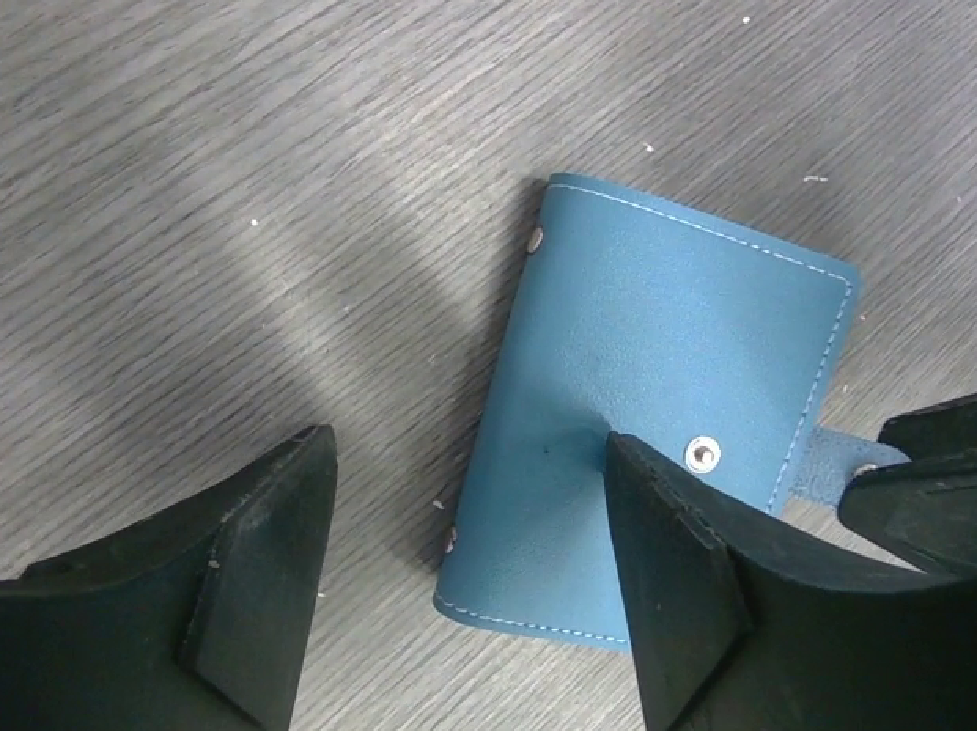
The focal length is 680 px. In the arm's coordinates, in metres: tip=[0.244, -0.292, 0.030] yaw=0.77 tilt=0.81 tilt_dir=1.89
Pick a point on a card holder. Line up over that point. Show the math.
Card holder: at (682, 318)
Where the gripper would land: (438, 430)
Error right in the image: about 0.048 m
Error up in the image: about 0.027 m
Image right, in the arm's axes = (cos(yaw), sin(yaw)) = (cos(0.77), sin(0.77)) = (0.718, 0.696)
Image up, in the arm's axes = (-sin(yaw), cos(yaw)) = (-0.696, 0.718)
Move = error right * image right + error up * image up = 0.048 * (0.718, 0.696) + 0.027 * (-0.696, 0.718) = (0.016, 0.053) m
Goal = tip + move = (0.244, -0.292) + (0.016, 0.053) = (0.260, -0.239) m
Length of the move = sqrt(0.016^2 + 0.053^2) = 0.055 m
Lined up before moving (within 0.02 m)? 0.055 >= 0.02, so no
